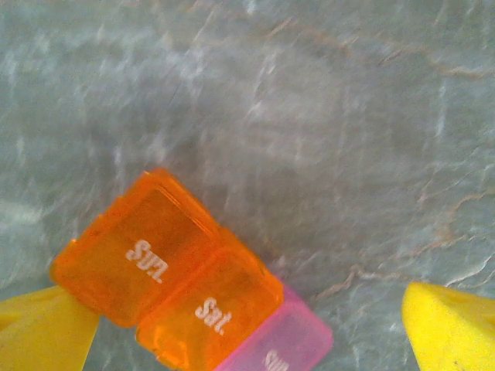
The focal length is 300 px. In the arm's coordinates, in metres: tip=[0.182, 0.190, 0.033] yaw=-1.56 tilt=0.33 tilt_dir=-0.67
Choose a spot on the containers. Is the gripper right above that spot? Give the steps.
Containers: pixel (192, 286)
Going straight down, the gripper lands at: (251, 295)
Gap right in the picture ≈ -0.017 m
Gap up in the picture ≈ 0.005 m
Picture right, in the arm's axes = (cos(yaw), sin(yaw)) = (cos(-1.56), sin(-1.56)) = (0.011, -1.000)
Picture up, in the arm's axes = (-sin(yaw), cos(yaw)) = (1.000, 0.011)
Move = gap right × picture right + gap up × picture up = -0.017 × (0.011, -1.000) + 0.005 × (1.000, 0.011) = (0.005, 0.017) m
Target = tip + move = (0.182, 0.190) + (0.005, 0.017) = (0.187, 0.207) m
Distance to move = √(0.005² + 0.017²) = 0.018 m
Lined up (within 0.02 m)? 0.018 < 0.02, so yes
